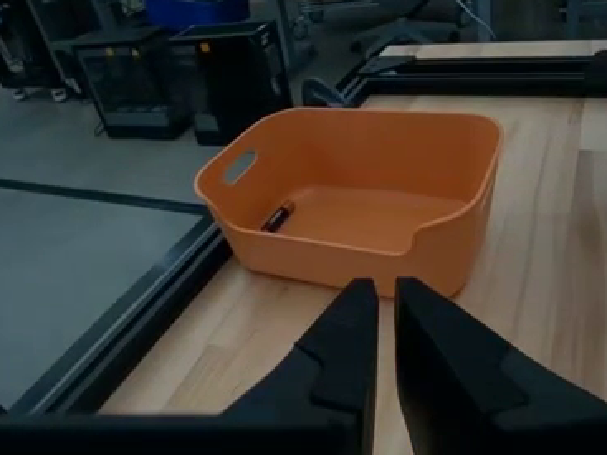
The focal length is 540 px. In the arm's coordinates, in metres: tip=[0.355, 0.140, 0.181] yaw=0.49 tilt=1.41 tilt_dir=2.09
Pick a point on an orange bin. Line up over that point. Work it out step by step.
Orange bin: pixel (354, 201)
Going straight down, the gripper lands: below the image
Gap right in the image: about -0.015 m
Gap up in the image: about 0.327 m
Image right, in the arm's axes = (cos(yaw), sin(yaw)) = (cos(0.49), sin(0.49)) = (0.882, 0.471)
Image up, in the arm's axes = (-sin(yaw), cos(yaw)) = (-0.471, 0.882)
Move = gap right * image right + gap up * image up = -0.015 * (0.882, 0.471) + 0.327 * (-0.471, 0.882) = (-0.167, 0.281) m
Goal = tip + move = (0.355, 0.140) + (-0.167, 0.281) = (0.188, 0.421) m
Length of the move = sqrt((-0.167)^2 + 0.281^2) = 0.327 m
Lined up before moving (within 0.02 m)? 0.327 >= 0.02, so no
